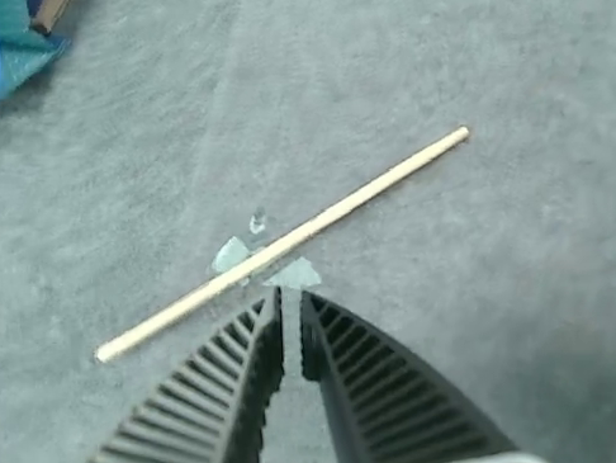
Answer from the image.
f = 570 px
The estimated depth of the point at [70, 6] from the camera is 42 centimeters.
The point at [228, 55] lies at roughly 34 centimeters from the camera.
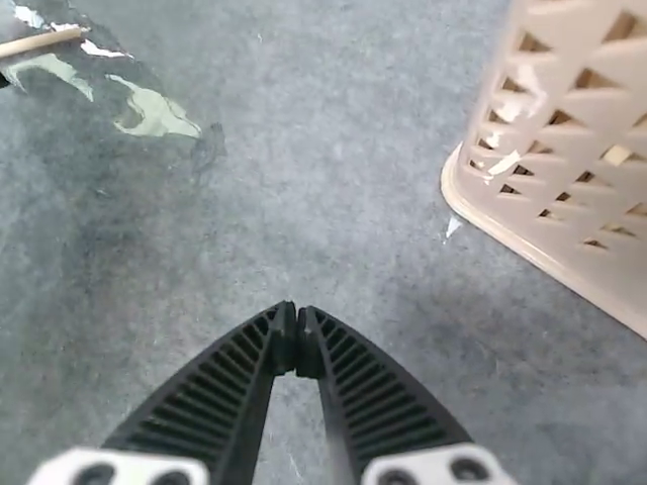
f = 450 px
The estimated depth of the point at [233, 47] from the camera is 23 centimeters.
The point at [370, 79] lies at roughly 22 centimeters from the camera.
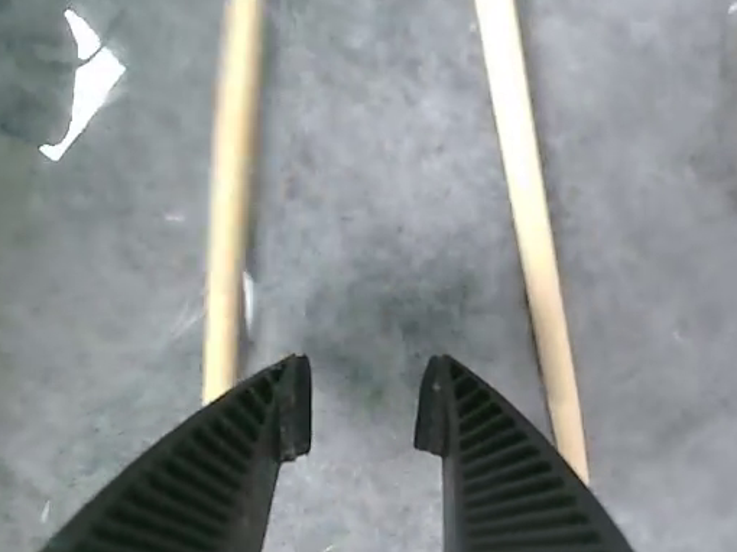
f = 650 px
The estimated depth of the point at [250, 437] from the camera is 10 centimeters.
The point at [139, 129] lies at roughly 11 centimeters from the camera.
